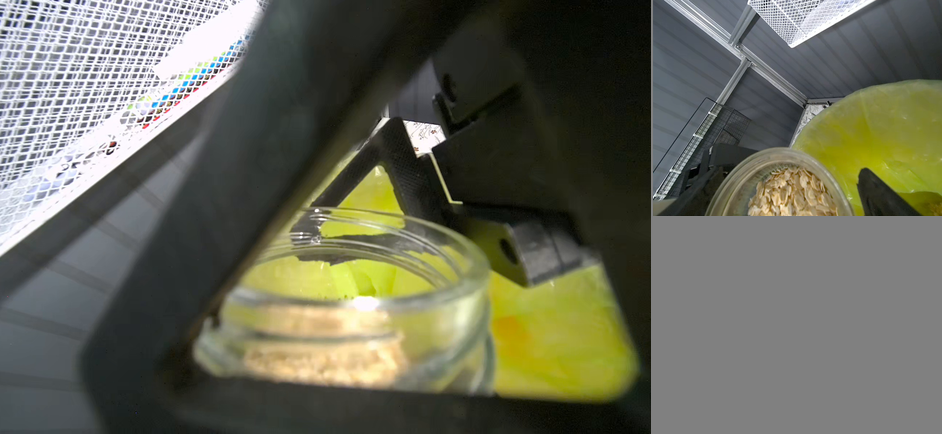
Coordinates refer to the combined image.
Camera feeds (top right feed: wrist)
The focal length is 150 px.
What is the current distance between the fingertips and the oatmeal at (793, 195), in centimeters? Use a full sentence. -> The Euclidean distance from the gripper fingertips to the oatmeal at (793, 195) is 1.3 cm.
